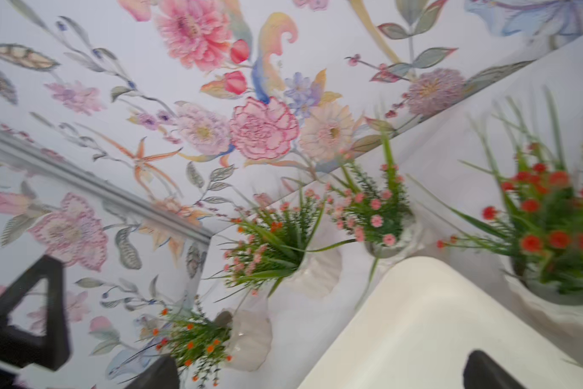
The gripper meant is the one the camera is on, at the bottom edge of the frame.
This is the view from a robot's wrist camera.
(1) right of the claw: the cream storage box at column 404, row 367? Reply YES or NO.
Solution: YES
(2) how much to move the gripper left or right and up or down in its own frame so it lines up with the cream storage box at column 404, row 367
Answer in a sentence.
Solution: Go 10.2 centimeters right and 22.0 centimeters down.
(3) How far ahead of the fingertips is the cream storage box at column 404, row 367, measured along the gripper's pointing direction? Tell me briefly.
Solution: Something like 17.0 centimeters.
